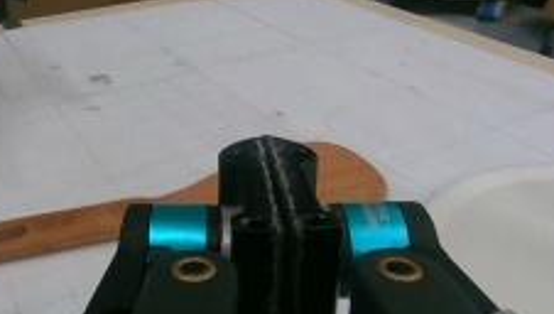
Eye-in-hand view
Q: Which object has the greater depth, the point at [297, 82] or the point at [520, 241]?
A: The point at [297, 82]
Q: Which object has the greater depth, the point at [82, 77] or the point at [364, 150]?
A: The point at [82, 77]
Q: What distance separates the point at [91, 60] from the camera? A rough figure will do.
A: ~471 millimetres
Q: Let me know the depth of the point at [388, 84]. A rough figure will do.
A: ~448 millimetres
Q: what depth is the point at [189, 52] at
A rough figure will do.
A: ~497 millimetres
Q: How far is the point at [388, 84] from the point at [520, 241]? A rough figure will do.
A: ~213 millimetres
